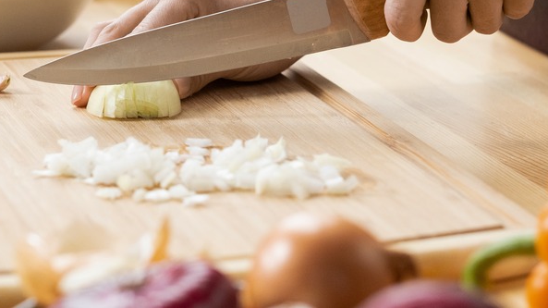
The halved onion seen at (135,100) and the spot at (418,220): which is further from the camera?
halved onion seen at (135,100)

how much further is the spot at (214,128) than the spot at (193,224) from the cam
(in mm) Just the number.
145

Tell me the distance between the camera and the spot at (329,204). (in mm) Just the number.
850

